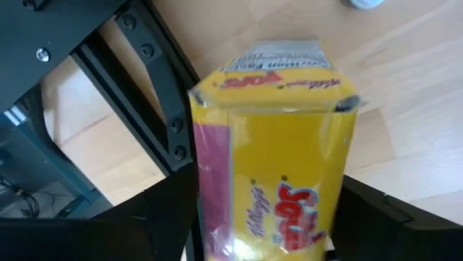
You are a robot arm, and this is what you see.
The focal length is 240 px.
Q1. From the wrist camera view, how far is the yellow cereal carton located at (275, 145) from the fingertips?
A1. 0.054 m

